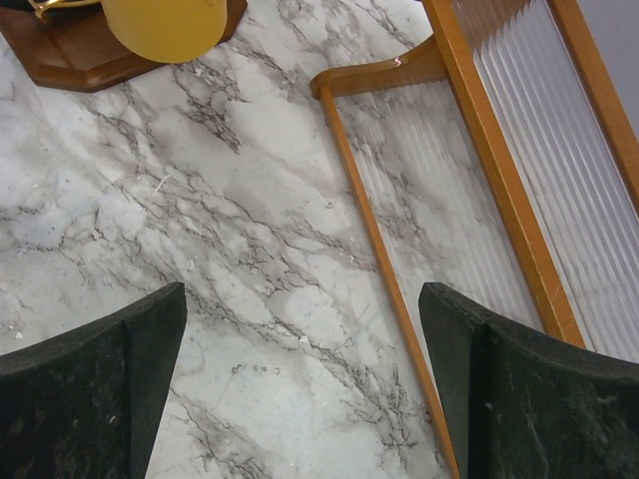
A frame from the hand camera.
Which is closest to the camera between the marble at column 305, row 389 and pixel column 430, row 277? The marble at column 305, row 389.
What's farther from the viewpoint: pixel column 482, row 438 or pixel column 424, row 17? Pixel column 424, row 17.
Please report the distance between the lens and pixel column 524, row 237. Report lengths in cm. 25.8cm.
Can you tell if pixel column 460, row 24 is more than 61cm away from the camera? No.
